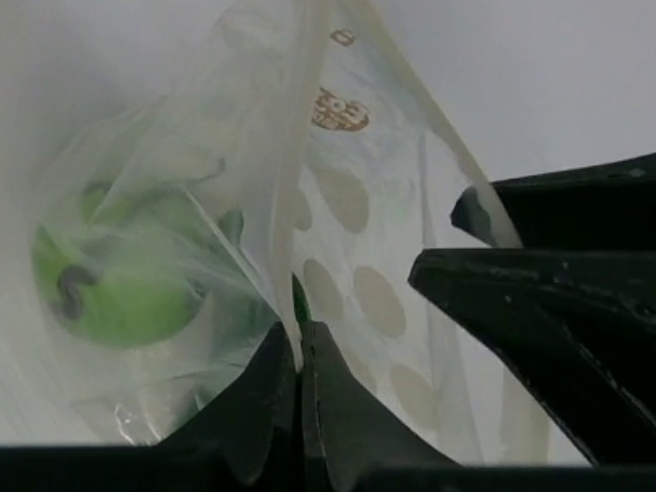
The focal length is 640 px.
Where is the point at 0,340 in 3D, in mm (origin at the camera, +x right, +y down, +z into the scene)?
(-168, 48, 315)

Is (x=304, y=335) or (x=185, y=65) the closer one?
(x=304, y=335)

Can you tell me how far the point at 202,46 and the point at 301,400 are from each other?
0.291 meters

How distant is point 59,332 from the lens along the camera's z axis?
325 mm

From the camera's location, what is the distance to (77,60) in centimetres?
32.6

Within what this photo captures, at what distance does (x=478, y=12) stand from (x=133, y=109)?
0.226m

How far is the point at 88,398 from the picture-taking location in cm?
33.1

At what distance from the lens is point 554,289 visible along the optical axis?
120 millimetres

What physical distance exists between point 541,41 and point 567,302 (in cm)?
35.6

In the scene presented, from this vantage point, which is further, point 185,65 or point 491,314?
point 185,65

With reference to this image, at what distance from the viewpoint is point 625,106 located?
1.495 feet

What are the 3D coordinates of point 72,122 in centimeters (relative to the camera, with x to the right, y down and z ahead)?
(-13.4, -6.5, 32.6)

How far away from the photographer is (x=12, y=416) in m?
0.318

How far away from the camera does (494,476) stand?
0.111 ft

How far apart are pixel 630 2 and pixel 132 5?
13.43 inches

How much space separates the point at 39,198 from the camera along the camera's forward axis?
321 mm

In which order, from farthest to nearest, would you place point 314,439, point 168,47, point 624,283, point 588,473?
point 168,47, point 624,283, point 314,439, point 588,473

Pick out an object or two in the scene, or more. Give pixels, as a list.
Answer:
- lime-green ball [117,293]
